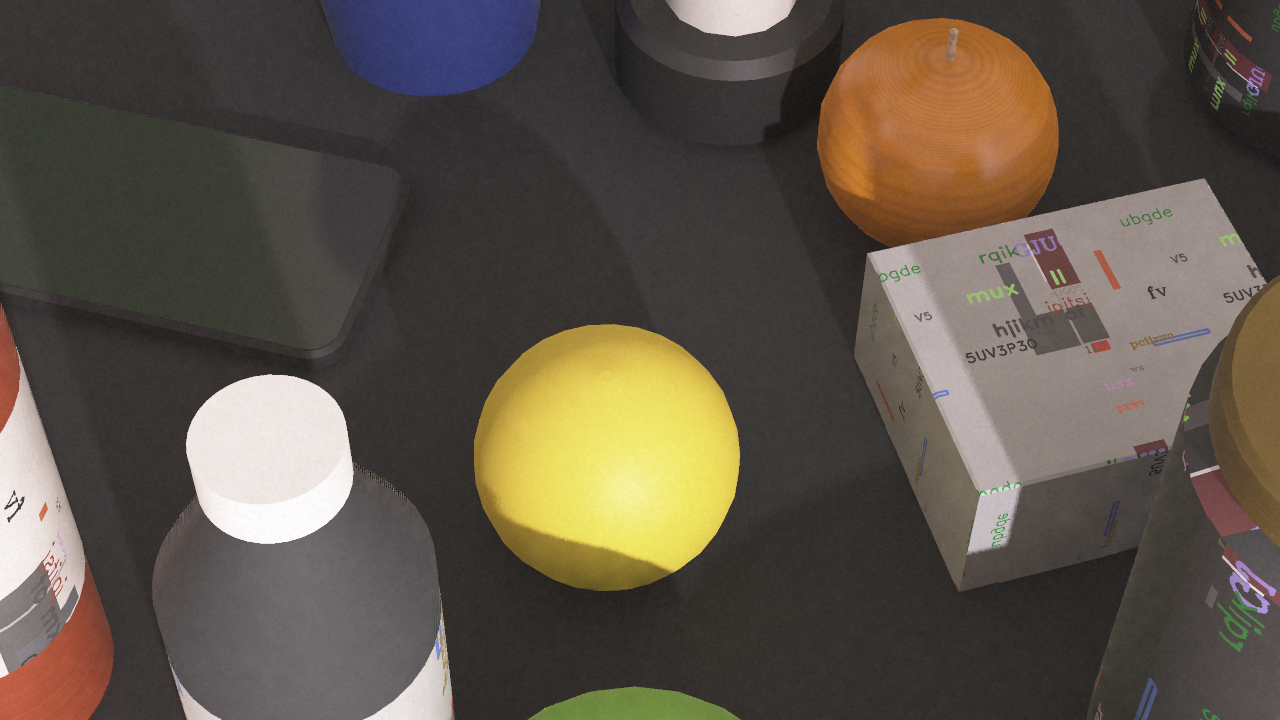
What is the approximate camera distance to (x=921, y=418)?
59.2 cm

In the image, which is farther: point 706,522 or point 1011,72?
point 1011,72

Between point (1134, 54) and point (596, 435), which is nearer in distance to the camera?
point (596, 435)

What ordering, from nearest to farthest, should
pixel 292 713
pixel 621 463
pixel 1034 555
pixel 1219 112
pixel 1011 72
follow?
pixel 292 713 < pixel 621 463 < pixel 1034 555 < pixel 1011 72 < pixel 1219 112

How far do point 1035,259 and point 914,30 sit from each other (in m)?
0.08

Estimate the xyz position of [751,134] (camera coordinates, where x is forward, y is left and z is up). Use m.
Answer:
(0.683, -0.033, 0.067)

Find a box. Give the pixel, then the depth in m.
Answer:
[1048, 370], 0.582 m

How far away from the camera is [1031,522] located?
577mm

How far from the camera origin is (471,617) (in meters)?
0.59

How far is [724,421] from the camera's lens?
567mm

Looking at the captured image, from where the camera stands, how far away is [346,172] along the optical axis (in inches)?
26.46

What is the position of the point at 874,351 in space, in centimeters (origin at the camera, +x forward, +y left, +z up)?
(62.1, -6.3, 0.2)

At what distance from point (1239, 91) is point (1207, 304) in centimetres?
10.6

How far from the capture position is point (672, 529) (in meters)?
0.56

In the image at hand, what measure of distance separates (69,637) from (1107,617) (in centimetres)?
25.8

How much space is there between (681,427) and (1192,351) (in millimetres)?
136

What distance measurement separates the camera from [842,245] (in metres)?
0.67

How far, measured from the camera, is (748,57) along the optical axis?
2.179ft
